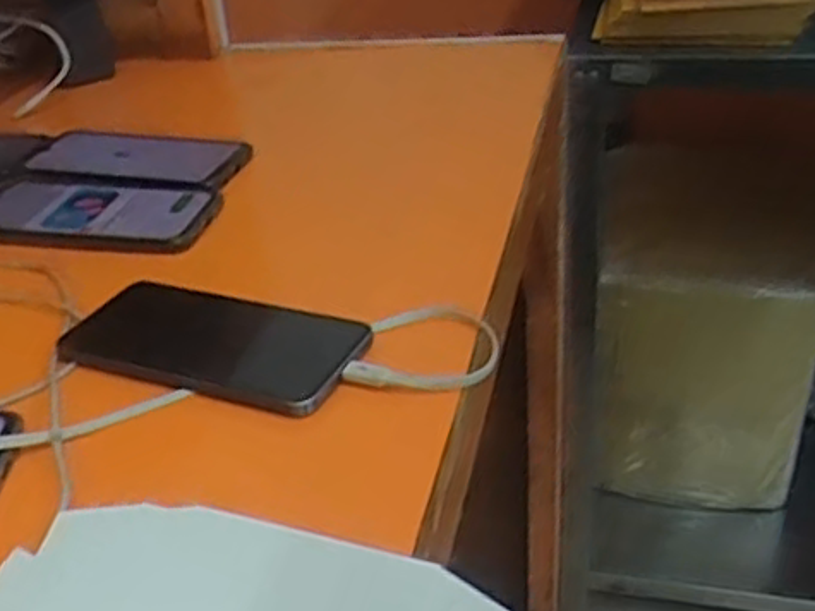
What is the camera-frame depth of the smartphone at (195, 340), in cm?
52.9
